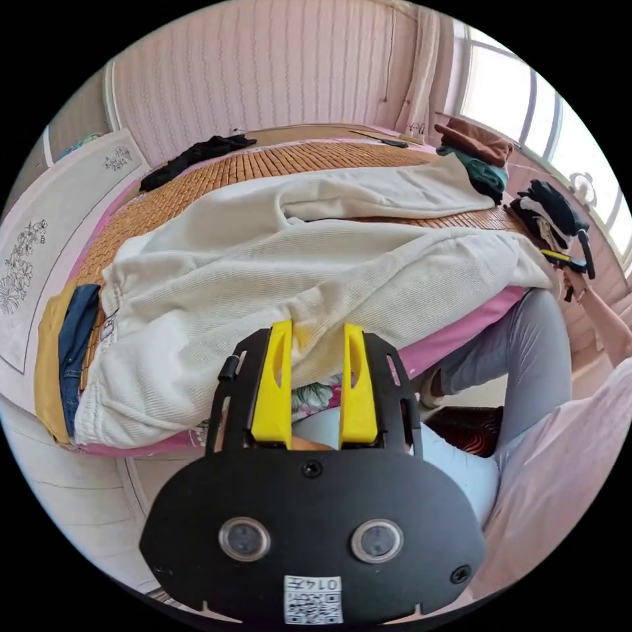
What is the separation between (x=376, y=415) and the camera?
6.6 centimetres

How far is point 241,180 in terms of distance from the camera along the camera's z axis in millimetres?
444

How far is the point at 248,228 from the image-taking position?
0.804 feet

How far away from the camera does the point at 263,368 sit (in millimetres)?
86

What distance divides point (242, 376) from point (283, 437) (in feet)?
0.116

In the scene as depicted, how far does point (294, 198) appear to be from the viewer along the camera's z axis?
0.859ft

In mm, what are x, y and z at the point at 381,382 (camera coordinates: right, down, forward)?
(30, 30, 79)

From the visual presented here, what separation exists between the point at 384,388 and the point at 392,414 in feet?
0.043

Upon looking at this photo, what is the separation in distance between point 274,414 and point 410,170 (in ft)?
2.402

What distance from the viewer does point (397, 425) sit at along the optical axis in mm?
61

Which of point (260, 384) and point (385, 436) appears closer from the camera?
point (385, 436)

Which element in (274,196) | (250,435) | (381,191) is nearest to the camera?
(250,435)

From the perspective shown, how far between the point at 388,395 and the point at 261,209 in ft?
0.894

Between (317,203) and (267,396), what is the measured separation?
0.977 ft

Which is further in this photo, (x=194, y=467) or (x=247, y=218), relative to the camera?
(x=247, y=218)

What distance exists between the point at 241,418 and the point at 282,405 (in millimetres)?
17

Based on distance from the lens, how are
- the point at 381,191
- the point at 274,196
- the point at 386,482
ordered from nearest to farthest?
the point at 386,482 → the point at 274,196 → the point at 381,191

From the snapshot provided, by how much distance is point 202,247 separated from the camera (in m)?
0.245

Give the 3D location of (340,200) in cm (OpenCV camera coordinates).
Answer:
(4.1, -19.9, 28.5)

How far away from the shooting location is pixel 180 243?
0.798 ft

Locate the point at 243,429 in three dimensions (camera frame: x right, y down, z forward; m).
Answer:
(-0.028, 0.042, 0.060)

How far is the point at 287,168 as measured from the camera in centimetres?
48.1

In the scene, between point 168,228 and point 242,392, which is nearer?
point 242,392
